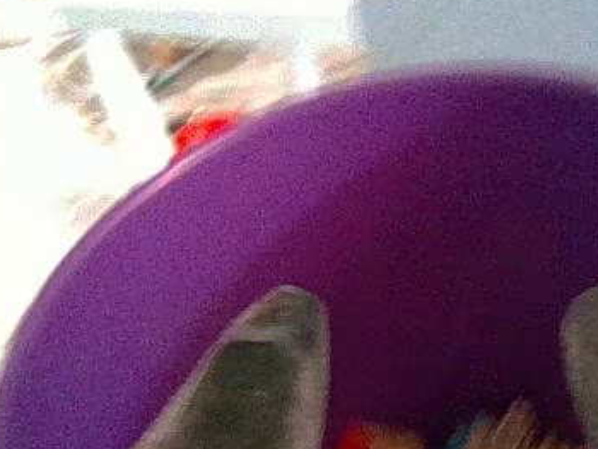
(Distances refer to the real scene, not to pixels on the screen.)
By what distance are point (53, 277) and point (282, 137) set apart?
0.364ft

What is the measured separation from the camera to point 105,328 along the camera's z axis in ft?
0.93

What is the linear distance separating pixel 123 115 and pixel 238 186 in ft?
2.27

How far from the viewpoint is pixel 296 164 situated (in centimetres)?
32.1

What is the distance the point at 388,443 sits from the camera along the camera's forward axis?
0.41 meters

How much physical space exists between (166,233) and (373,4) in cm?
20.4

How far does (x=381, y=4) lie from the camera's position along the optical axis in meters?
0.41

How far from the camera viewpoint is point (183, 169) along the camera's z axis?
30.2 cm

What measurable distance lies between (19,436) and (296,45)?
1.810 feet

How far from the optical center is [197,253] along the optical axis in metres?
0.32

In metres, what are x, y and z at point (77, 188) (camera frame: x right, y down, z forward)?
(-0.417, -0.065, 1.393)

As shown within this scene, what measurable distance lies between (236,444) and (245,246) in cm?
26.8

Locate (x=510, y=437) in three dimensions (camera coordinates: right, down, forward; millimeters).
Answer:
(120, 122, 378)

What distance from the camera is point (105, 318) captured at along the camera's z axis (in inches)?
11.17

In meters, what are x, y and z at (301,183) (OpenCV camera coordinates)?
(0.002, -0.019, 0.327)

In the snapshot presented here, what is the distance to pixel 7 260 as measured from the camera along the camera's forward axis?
1286mm

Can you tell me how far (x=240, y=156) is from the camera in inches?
12.31
